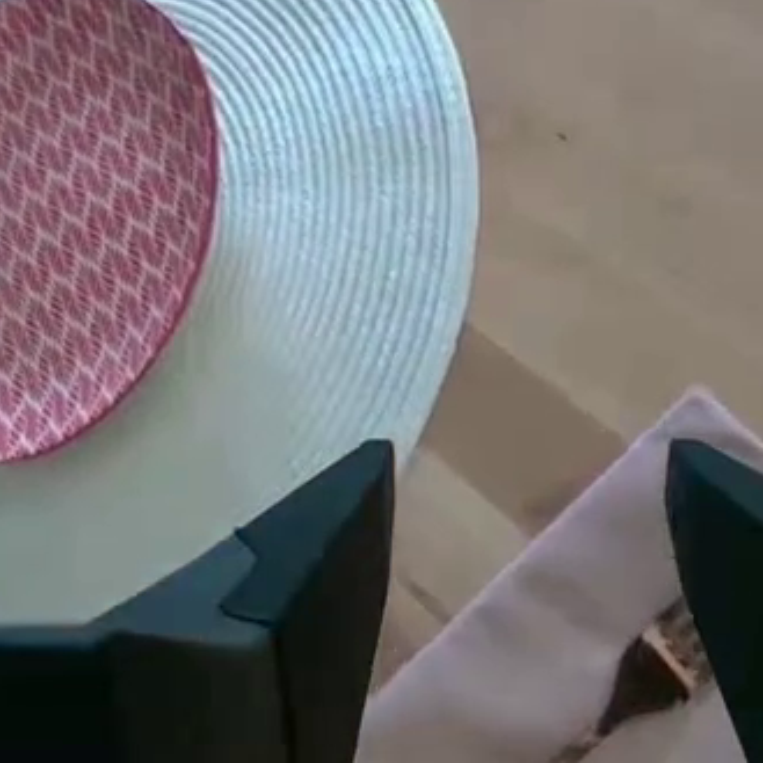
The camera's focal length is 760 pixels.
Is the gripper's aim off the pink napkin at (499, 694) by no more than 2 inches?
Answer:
No.
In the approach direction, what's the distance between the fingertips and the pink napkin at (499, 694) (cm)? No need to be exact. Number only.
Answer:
9
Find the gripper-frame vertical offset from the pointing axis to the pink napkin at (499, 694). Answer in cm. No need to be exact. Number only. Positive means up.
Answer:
-14
